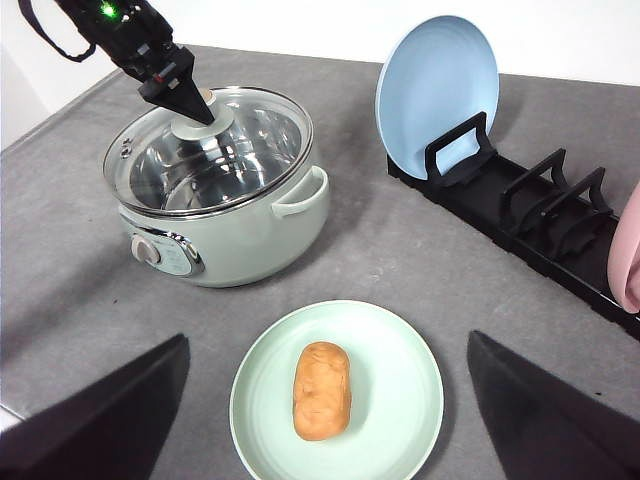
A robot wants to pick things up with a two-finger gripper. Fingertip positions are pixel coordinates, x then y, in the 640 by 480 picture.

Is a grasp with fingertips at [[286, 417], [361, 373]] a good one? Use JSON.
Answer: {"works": true}

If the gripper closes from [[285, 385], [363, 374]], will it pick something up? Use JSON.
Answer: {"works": true}

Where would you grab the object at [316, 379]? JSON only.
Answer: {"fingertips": [[286, 395], [363, 391]]}

